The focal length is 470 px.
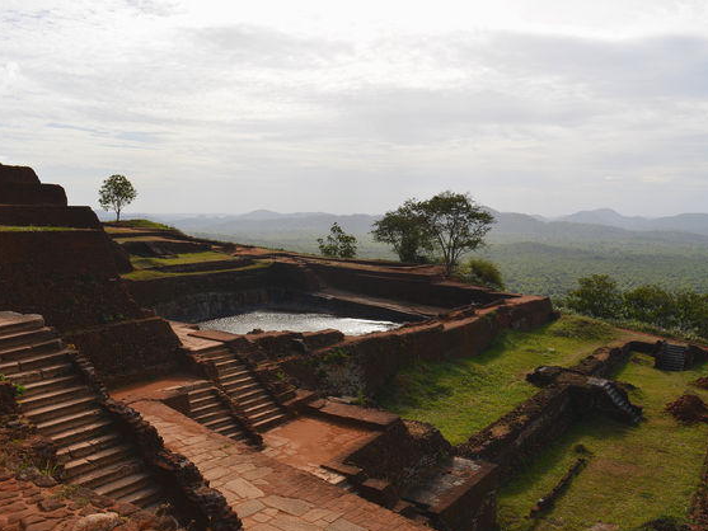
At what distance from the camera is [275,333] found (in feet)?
43.7

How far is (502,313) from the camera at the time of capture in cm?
2295

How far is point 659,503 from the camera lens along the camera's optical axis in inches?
379

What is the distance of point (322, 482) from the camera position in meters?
7.06

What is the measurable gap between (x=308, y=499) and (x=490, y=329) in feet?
54.7

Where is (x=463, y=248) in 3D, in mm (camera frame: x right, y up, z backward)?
(8562, 1323, -36158)

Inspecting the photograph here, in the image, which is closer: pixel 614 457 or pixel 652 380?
pixel 614 457

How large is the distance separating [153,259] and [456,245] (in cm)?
2151

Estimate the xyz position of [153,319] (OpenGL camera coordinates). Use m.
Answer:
(-4.78, -1.29, -11.33)

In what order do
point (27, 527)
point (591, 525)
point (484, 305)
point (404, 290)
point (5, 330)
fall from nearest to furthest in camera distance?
point (27, 527), point (5, 330), point (591, 525), point (484, 305), point (404, 290)

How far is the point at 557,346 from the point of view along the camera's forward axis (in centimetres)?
2185

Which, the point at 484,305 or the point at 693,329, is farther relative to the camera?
the point at 693,329

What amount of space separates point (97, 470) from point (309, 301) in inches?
870

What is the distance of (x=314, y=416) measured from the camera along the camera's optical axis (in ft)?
34.8

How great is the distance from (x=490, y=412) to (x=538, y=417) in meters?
1.41

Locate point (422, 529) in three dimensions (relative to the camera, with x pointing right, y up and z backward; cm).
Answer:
(93, -355, -623)

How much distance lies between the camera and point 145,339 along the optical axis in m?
10.9

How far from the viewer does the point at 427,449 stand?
9.81 metres

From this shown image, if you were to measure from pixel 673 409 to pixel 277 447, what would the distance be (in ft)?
42.2

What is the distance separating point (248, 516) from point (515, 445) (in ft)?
25.5

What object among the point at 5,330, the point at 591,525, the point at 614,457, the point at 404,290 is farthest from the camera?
the point at 404,290

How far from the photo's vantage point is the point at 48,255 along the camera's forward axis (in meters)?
10.6

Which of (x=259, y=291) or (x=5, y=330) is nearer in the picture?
(x=5, y=330)
